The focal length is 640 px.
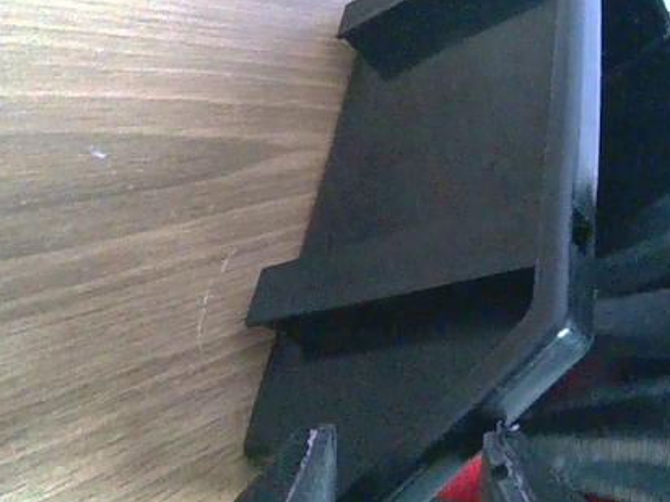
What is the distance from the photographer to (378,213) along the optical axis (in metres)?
0.142

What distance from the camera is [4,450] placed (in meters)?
0.106

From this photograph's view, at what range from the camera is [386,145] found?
0.154 m

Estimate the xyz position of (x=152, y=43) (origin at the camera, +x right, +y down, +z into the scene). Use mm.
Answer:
(-39, -45, 141)

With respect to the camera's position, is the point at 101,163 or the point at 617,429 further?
the point at 101,163

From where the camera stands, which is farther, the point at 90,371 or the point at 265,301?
the point at 265,301

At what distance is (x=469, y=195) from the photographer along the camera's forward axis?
121 mm

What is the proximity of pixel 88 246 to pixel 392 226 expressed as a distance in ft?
0.193

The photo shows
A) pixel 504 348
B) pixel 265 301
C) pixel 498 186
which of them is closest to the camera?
pixel 504 348

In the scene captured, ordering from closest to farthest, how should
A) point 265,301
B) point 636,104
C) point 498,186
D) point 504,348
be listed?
point 504,348, point 498,186, point 265,301, point 636,104

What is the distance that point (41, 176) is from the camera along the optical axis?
0.119 metres

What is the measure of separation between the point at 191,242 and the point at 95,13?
0.164 feet

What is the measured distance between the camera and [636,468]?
12.1 cm

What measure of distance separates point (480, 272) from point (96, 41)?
3.53 inches

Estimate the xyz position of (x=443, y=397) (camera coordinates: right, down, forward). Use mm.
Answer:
(17, 23, 101)

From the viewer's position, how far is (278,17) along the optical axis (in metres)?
0.172

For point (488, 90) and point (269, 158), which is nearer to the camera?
point (488, 90)

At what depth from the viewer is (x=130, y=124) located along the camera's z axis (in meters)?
0.134

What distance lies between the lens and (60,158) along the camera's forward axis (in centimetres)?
12.2

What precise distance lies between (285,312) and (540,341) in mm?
60

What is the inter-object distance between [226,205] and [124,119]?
0.028 m

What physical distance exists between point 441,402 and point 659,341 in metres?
0.080

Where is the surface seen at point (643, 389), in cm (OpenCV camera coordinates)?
(5.5, 2.5, 10.9)
